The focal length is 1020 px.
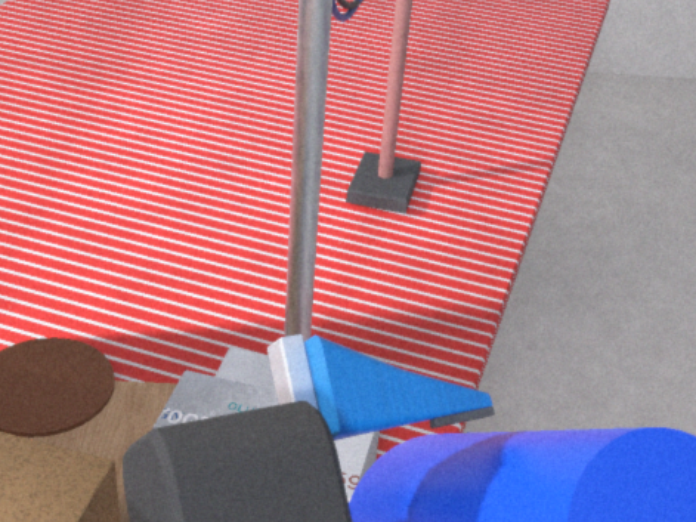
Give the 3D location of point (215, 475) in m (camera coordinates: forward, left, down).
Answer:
(0.199, 0.026, 0.042)

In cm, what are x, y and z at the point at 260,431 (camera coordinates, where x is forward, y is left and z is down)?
(20.7, 1.8, 3.5)

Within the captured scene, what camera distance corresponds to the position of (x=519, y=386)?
2.095 m

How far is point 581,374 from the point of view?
2139 millimetres

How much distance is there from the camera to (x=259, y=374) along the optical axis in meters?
0.704

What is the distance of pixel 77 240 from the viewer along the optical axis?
0.847 m

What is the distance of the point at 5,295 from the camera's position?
2.565 ft

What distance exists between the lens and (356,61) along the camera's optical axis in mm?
1163

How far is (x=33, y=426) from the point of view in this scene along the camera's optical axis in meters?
0.664

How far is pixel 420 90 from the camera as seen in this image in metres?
1.114
